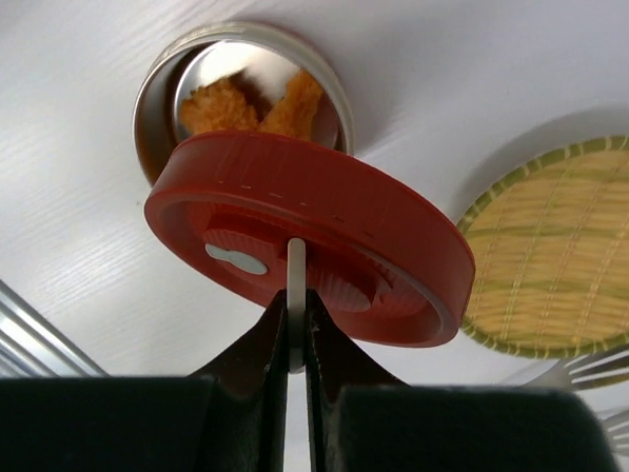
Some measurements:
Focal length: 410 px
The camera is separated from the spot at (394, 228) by 0.101 m.
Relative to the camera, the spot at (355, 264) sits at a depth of 0.136 m.
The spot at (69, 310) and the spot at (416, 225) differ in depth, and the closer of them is the spot at (416, 225).
